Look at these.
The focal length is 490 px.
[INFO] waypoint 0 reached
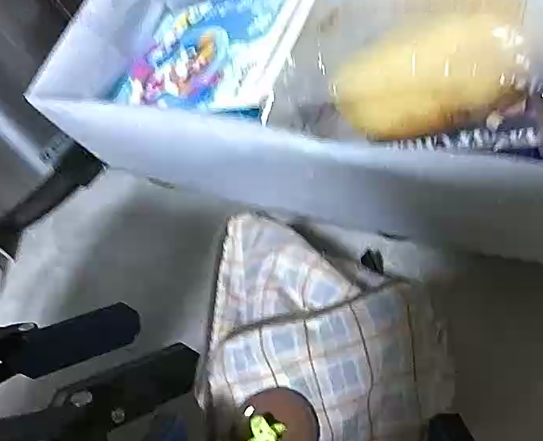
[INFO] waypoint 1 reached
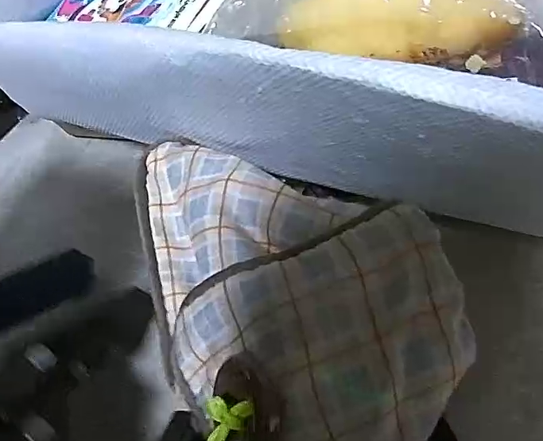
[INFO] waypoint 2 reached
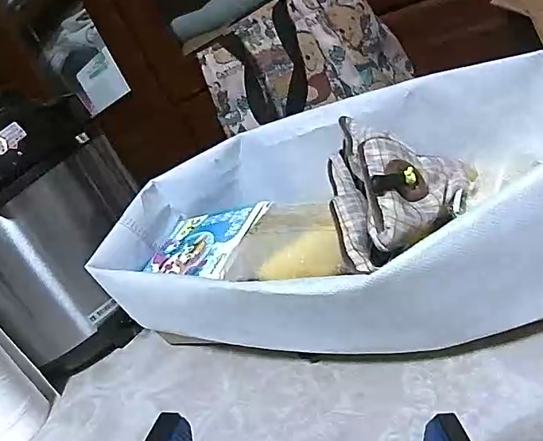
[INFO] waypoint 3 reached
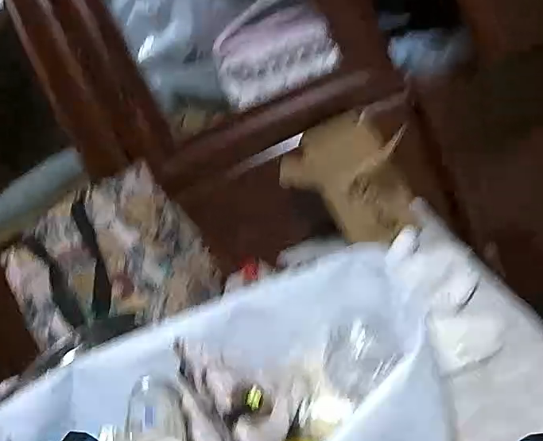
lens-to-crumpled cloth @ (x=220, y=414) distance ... 22.5 cm
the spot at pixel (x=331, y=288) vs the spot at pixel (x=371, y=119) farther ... The spot at pixel (x=371, y=119)
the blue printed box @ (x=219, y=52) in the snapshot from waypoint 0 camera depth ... 21.1 cm
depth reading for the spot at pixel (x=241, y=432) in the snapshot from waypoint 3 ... 21.3 cm
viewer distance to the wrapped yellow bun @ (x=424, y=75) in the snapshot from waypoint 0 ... 14.3 cm
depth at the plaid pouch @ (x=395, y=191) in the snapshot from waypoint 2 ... 22.2 cm
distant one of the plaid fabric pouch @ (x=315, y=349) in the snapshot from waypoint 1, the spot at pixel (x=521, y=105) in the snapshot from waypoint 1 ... The plaid fabric pouch @ (x=315, y=349) in the snapshot from waypoint 1
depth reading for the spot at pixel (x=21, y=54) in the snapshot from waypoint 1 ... 14.4 cm
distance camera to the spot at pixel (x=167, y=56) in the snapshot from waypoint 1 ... 10.4 cm
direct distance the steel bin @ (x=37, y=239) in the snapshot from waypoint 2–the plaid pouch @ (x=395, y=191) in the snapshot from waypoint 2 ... 31.9 cm
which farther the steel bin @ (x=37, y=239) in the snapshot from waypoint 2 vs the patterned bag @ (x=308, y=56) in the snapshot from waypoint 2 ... The patterned bag
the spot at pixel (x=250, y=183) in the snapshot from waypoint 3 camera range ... 68.8 cm
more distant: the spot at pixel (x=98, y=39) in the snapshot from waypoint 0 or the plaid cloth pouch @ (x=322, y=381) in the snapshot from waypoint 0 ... The spot at pixel (x=98, y=39) in the snapshot from waypoint 0
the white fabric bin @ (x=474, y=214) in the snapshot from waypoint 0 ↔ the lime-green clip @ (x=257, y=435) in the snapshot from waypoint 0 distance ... 7.8 cm
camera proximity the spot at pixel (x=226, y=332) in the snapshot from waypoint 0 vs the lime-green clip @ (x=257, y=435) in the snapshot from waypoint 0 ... The lime-green clip @ (x=257, y=435) in the snapshot from waypoint 0
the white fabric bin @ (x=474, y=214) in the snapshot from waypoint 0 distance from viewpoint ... 11.6 cm
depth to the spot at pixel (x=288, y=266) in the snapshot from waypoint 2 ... 27.4 cm
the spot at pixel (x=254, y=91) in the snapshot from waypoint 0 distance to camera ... 18.4 cm
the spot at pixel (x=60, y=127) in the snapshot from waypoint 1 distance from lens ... 25.4 cm
